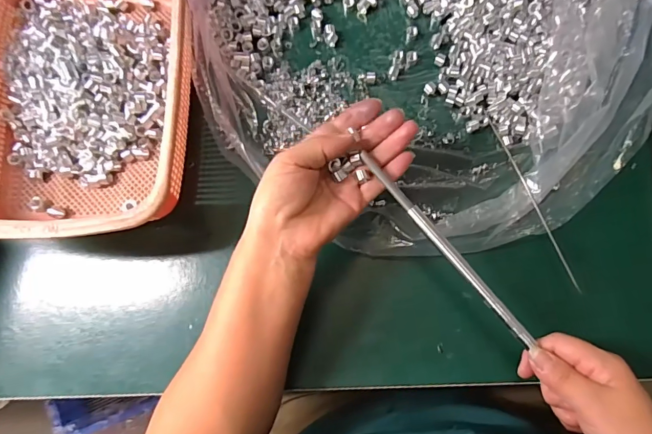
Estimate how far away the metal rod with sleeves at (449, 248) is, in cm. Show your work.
Edges: (360, 153), (537, 348)
Actual span ≈ 22.0 cm
Span in pixels = √((537 − 360)² + (348 − 153)²) = 263 px
Focal length ≈ 400 px
Depth = focal length × actual span / span in pixels = 400 × 22.0 / 263 = 33.5 cm
